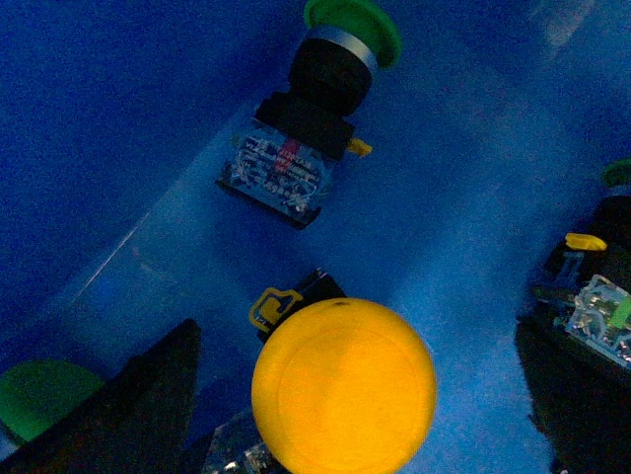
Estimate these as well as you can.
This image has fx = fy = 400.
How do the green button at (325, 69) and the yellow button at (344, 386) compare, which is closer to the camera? the yellow button
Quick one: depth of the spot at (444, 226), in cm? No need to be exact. about 17 cm
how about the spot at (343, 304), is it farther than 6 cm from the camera yes
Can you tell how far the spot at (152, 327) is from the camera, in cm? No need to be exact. about 14 cm
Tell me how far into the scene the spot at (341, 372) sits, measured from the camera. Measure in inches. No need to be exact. about 3 in
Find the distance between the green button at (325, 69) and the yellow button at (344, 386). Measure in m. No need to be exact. about 0.10 m
